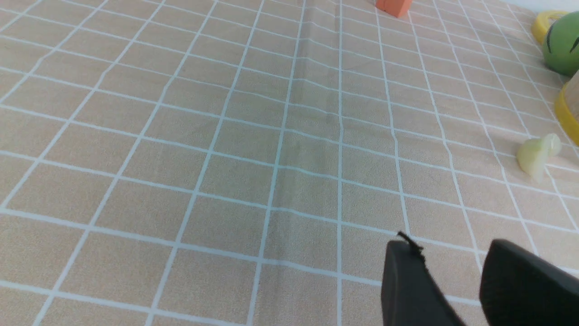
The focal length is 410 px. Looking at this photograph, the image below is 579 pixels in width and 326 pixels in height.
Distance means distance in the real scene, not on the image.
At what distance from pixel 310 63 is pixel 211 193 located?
20.2cm

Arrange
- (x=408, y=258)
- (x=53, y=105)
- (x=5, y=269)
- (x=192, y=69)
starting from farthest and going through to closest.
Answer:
1. (x=192, y=69)
2. (x=53, y=105)
3. (x=5, y=269)
4. (x=408, y=258)

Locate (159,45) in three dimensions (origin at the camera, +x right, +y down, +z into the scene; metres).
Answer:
(-0.120, -0.111, 0.370)

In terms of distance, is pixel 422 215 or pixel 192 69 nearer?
pixel 422 215

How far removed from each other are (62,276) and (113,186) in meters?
0.062

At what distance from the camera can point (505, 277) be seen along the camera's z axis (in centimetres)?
10.2

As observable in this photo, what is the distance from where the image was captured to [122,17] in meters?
0.387

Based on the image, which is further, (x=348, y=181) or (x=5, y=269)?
(x=348, y=181)

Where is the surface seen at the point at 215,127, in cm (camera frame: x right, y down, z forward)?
(-5.8, -3.1, 31.0)

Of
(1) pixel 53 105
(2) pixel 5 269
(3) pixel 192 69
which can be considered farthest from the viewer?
(3) pixel 192 69

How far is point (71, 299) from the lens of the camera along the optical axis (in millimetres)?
199

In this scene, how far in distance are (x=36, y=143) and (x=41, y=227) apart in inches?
2.61

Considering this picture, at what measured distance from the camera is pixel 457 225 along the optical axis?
29.8cm

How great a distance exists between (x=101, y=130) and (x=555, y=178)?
0.379 metres

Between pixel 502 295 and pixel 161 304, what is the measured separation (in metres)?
0.162

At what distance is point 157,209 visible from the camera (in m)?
0.246

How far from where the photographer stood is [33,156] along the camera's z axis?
0.251 m

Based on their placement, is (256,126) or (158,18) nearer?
(256,126)

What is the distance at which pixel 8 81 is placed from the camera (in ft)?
0.957

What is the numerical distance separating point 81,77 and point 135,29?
0.290ft

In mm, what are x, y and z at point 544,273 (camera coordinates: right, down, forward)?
(60, 25, 97)

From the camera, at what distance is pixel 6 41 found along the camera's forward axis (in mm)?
322

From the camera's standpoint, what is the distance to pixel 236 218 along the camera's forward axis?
0.256 meters
